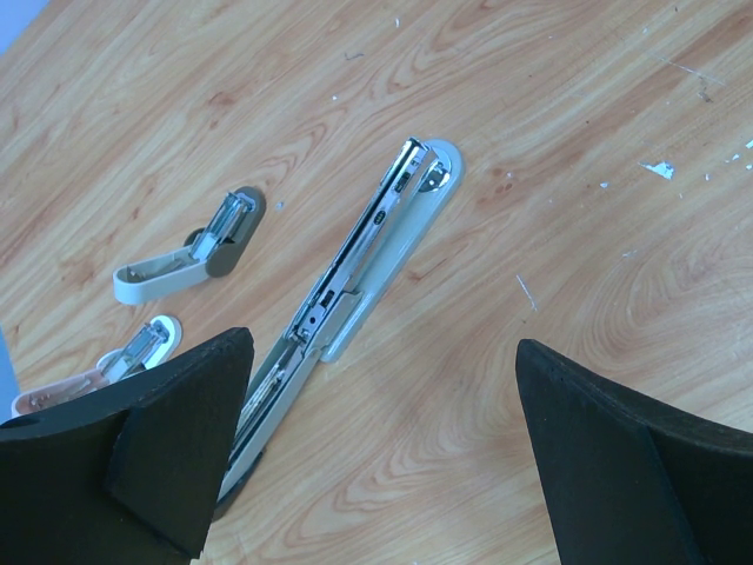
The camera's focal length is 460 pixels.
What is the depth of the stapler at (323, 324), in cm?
27.9
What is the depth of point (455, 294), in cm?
26.9
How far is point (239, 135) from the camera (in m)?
0.341
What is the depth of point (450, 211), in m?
0.277
